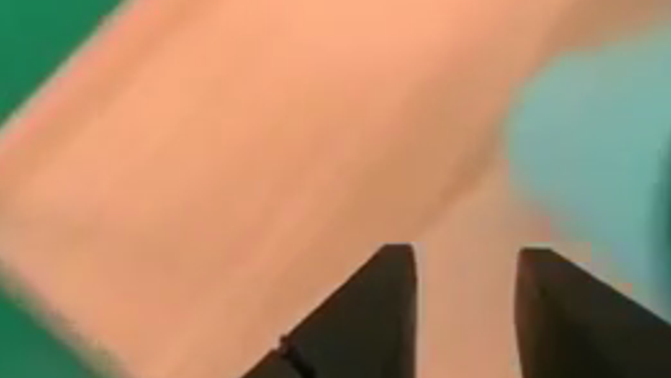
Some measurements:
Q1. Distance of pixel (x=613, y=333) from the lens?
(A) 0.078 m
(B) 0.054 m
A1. A

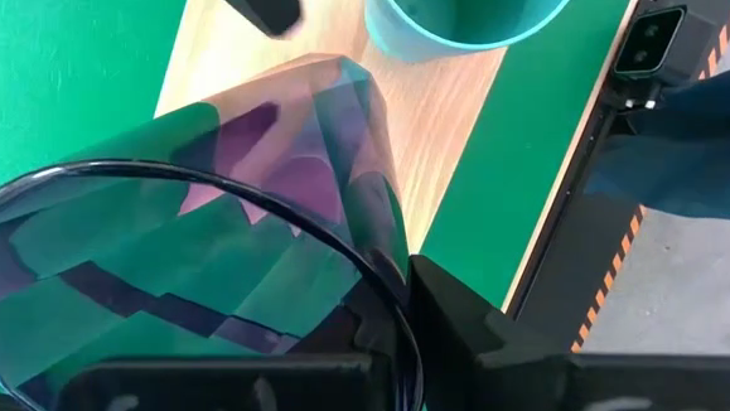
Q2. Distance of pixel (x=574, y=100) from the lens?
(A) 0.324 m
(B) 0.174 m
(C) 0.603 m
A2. A

